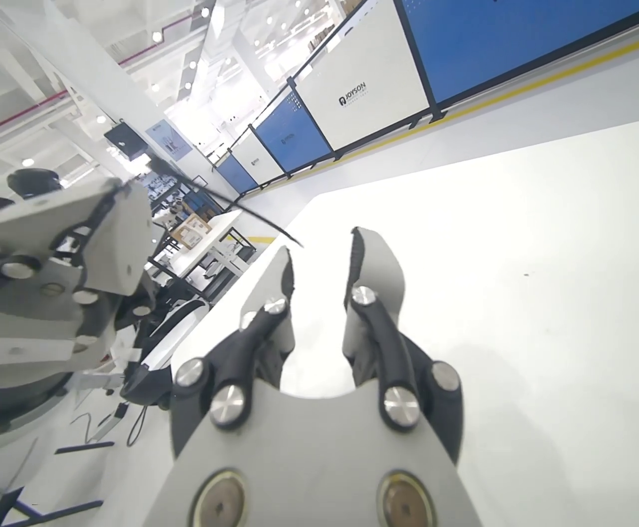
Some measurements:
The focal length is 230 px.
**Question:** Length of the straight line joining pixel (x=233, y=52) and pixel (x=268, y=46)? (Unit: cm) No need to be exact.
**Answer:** approx. 71 cm

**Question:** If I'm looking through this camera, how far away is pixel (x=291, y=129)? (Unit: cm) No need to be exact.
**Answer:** approx. 320 cm

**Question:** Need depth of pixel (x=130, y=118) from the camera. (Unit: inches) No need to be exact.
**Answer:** approx. 119 in

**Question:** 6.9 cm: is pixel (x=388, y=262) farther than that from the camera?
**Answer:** yes

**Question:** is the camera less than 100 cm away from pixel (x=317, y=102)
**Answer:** no

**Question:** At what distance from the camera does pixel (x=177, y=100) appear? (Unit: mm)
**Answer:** approx. 4609 mm

